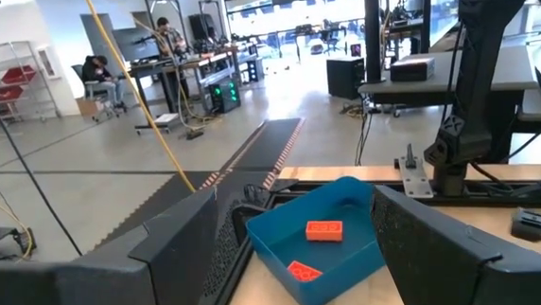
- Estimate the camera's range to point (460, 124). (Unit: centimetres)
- Point (460, 124) sits about 55 cm away.
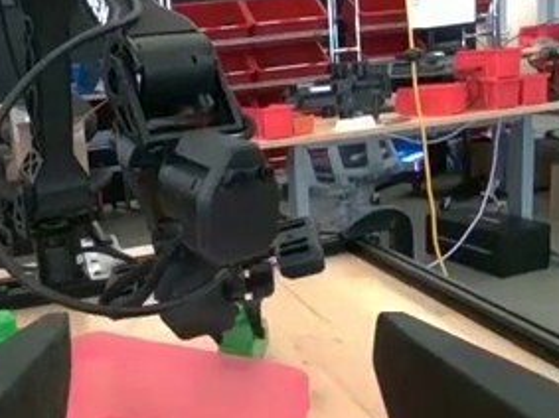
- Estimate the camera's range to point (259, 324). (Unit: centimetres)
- Point (259, 324) sits about 55 cm away.
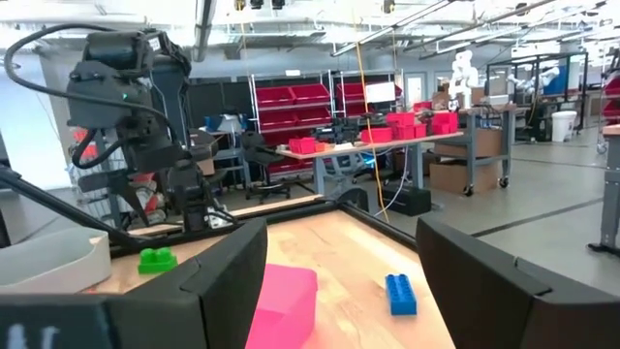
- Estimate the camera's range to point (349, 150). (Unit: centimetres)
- Point (349, 150) sits about 266 cm away.
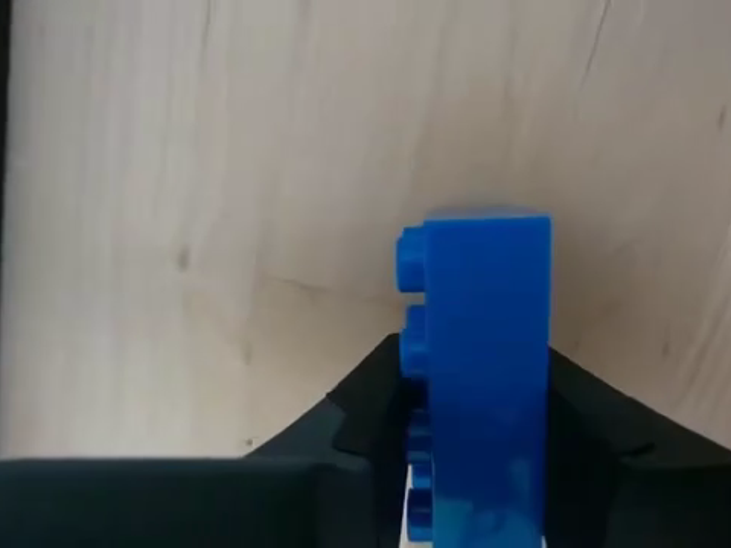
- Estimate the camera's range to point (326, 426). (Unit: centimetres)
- Point (326, 426) sits about 7 cm away.
